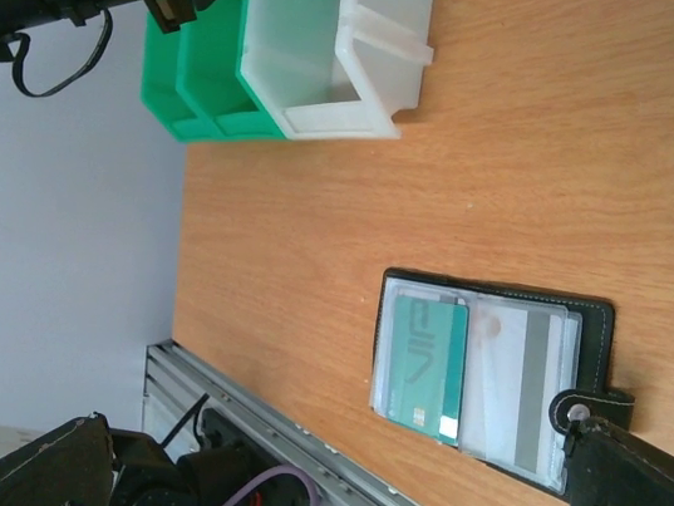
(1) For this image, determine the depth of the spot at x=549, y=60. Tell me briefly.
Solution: Maybe 26.8 centimeters.
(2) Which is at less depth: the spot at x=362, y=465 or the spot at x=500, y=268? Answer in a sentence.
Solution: The spot at x=500, y=268 is closer.
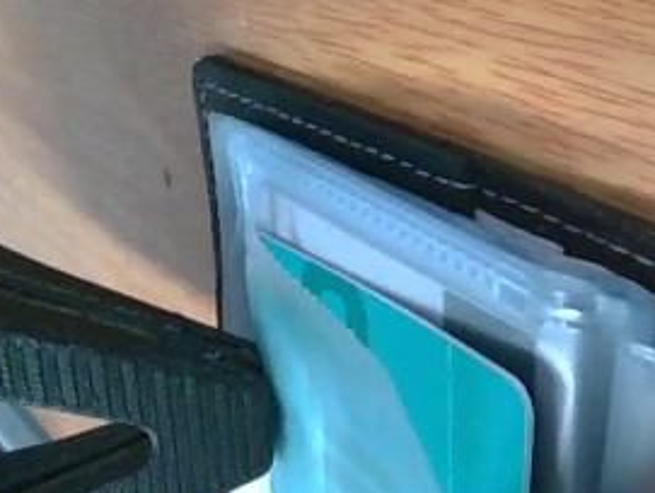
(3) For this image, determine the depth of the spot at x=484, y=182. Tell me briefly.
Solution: Maybe 9.5 centimeters.
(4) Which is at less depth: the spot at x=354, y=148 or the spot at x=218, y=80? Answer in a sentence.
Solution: The spot at x=354, y=148 is closer.
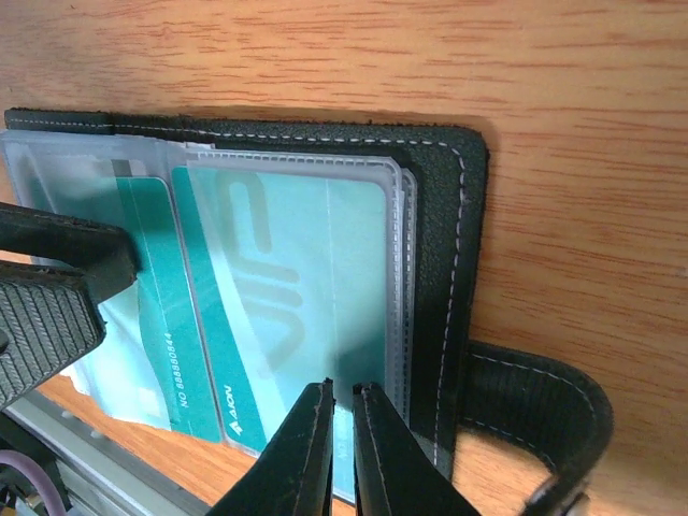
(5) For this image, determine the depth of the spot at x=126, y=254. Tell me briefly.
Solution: Maybe 11.4 centimeters.
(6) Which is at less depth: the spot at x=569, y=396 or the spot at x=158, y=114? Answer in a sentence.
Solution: The spot at x=569, y=396 is closer.
